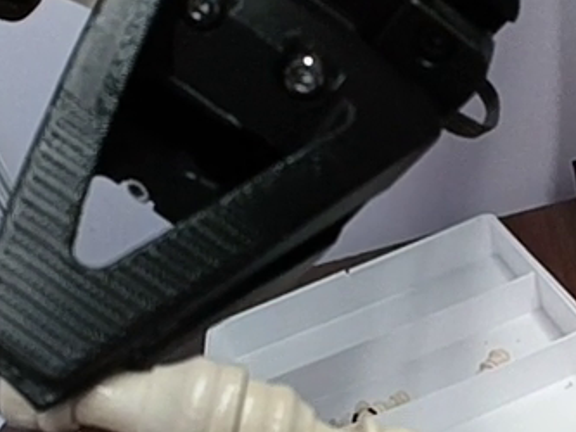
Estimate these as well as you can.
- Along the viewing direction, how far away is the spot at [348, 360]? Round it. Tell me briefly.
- In this image, the depth of the spot at [348, 360] is roughly 16 inches.
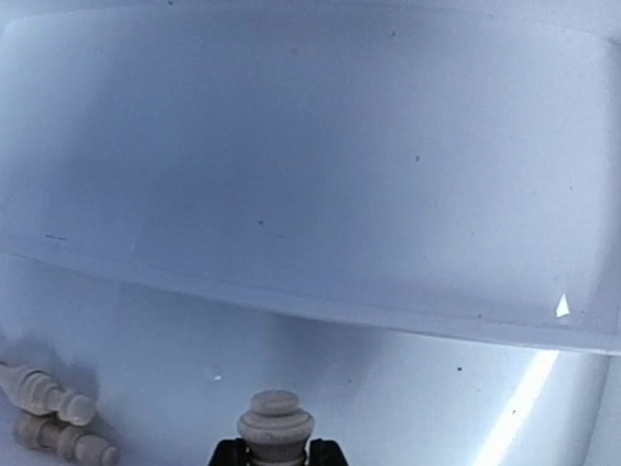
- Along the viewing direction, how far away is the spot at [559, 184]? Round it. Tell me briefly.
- In this image, the depth of the spot at [559, 184] is roughly 5 inches.
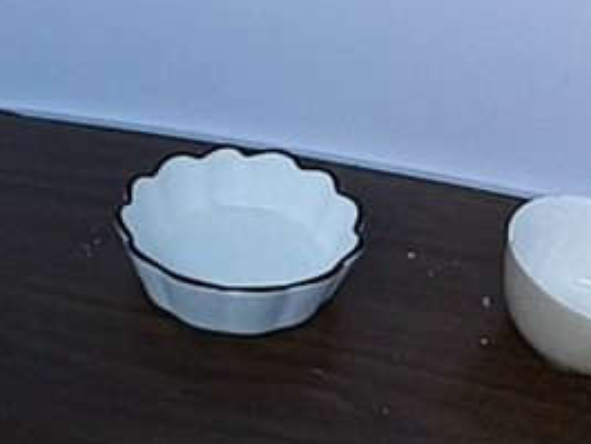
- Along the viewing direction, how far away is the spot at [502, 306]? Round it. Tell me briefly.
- In this image, the depth of the spot at [502, 306] is roughly 18 inches.
